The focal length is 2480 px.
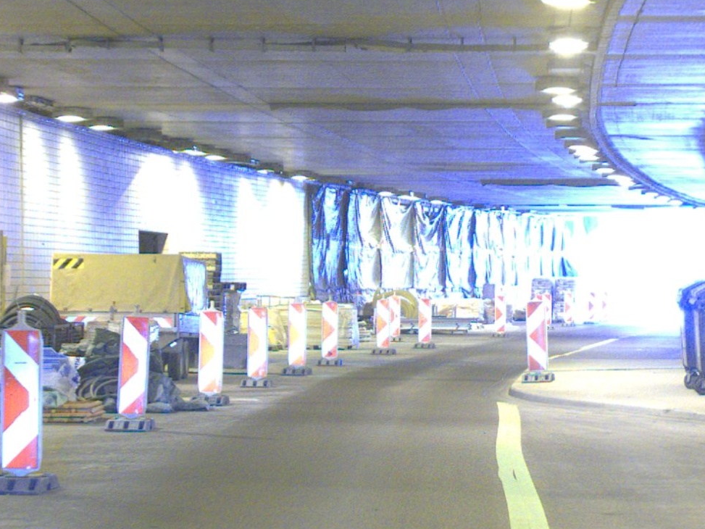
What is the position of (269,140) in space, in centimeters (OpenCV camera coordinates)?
(-171, -256, 5168)

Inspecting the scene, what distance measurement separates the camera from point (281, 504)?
56.6 feet

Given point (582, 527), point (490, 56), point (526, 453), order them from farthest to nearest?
1. point (490, 56)
2. point (526, 453)
3. point (582, 527)

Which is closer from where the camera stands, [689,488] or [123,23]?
[689,488]

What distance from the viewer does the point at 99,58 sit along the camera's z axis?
3297 centimetres

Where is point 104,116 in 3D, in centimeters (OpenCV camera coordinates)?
(-418, -248, 4183)

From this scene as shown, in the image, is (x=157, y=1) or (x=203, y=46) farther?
(x=203, y=46)

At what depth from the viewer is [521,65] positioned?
110 feet

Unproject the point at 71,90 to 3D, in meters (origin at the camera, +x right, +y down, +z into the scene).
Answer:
(-4.39, -2.69, 38.80)

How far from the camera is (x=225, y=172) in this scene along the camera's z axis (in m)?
57.2

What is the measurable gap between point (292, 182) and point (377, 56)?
32.6 metres

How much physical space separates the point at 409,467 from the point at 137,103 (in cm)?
2090

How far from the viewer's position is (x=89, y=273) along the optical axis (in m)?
37.6

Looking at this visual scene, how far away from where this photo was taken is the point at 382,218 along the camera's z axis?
77.0 meters

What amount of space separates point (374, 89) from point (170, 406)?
32.2 ft

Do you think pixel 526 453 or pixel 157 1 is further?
pixel 157 1

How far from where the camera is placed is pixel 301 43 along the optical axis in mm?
29849

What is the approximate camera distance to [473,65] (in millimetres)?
33324

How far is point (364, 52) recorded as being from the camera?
97.3ft

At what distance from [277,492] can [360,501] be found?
0.78 metres

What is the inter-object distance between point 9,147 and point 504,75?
849 cm

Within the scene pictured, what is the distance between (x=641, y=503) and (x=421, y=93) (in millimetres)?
20990

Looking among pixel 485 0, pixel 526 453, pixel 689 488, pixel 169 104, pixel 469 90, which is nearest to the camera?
pixel 689 488
